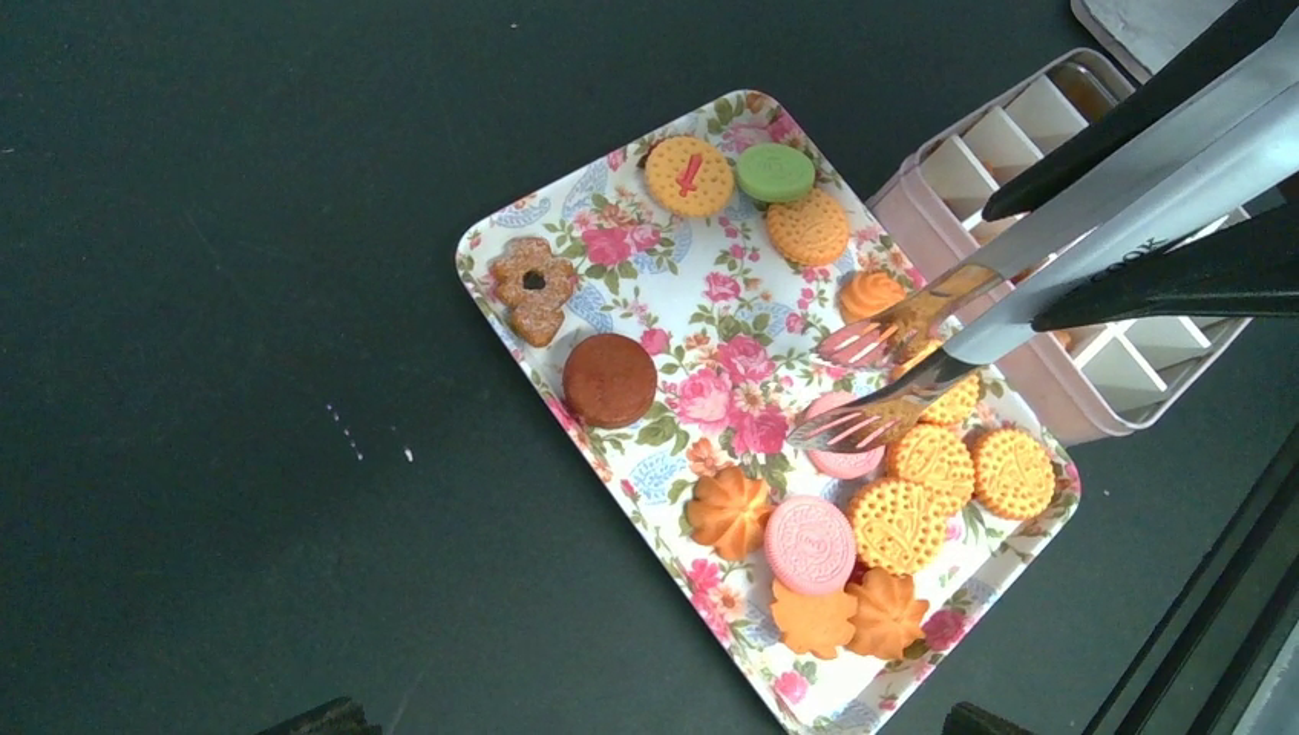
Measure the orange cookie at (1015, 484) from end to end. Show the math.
Real size ≈ 4.6 cm
Endpoints: (1011, 430), (1018, 518)
Size in pixels = √((1018 - 1011)² + (518 - 430)²) = 88 px
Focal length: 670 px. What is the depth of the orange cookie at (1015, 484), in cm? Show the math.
Distance from the camera = focal length · real size / size in pixels = 670 · 4.6 / 88 = 35.0 cm
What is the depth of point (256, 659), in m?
0.262
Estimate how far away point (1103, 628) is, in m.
0.348
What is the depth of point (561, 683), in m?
0.283
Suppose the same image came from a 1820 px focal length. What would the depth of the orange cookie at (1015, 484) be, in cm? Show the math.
Distance from the camera = focal length · real size / size in pixels = 1820 · 4.6 / 88 = 95.1 cm
